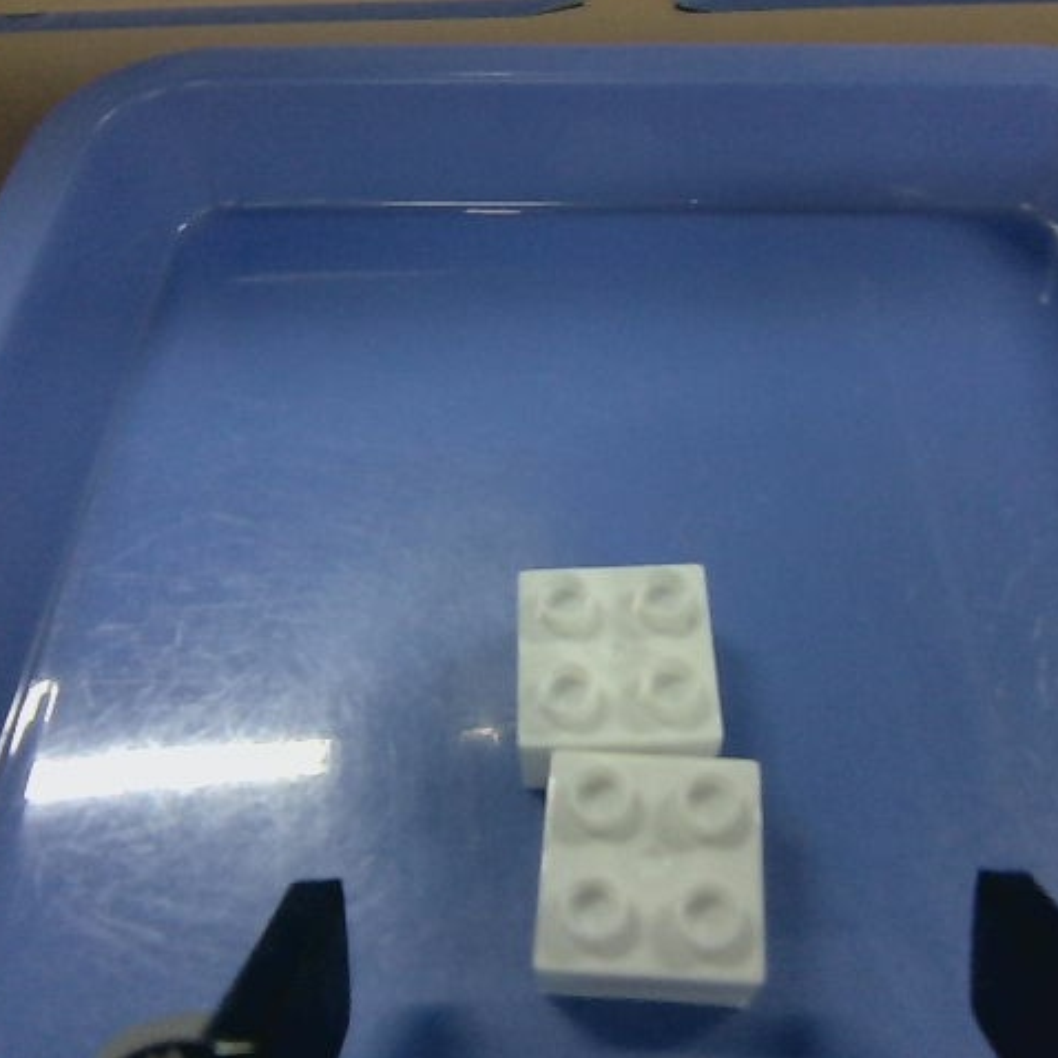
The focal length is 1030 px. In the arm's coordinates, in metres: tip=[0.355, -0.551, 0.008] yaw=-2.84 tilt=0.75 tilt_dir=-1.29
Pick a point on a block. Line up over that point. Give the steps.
Block: at (649, 870)
Spot straight below the gripper: (653, 899)
Error right in the image ~ -0.001 m
Error up in the image ~ -0.001 m
Image right, in the arm's axes = (cos(yaw), sin(yaw)) = (cos(-2.84), sin(-2.84)) = (-0.955, -0.297)
Image up, in the arm's axes = (-sin(yaw), cos(yaw)) = (0.297, -0.955)
Move = error right * image right + error up * image up = -0.001 * (-0.955, -0.297) + (-0.001) * (0.297, -0.955) = (0.001, 0.001) m
New position = tip + move = (0.355, -0.551) + (0.001, 0.001) = (0.356, -0.550) m
Length of the move = sqrt(0.001**2 + 0.001**2) = 0.001 m
Lined up before moving (within 0.02 m)? 0.001 < 0.02, so yes
